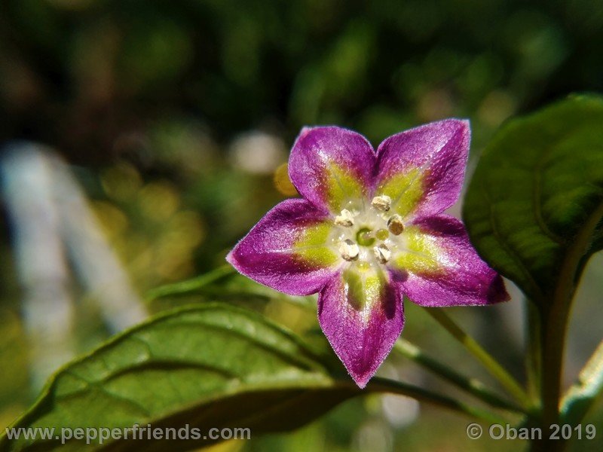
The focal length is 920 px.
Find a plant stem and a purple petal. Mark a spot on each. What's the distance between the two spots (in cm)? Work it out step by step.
Plant stem: pixel (454, 377), depth ≈ 7.6 cm
Purple petal: pixel (360, 321), depth ≈ 7.3 cm
Offset in the image plane ≈ 0.9 cm
Depth offset = 7.6 - 7.3 = 0.3 cm
Straight-line distance = √(offset in the image plane² + depth offset²) = √(0.9² + 0.3²) = 0.9 cm
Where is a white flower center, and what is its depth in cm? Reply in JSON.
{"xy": [368, 233], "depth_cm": 7.8}
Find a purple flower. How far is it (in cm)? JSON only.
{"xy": [371, 236], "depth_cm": 7.8}
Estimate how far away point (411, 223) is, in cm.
7.7
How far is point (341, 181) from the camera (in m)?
0.08
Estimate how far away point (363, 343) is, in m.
0.07
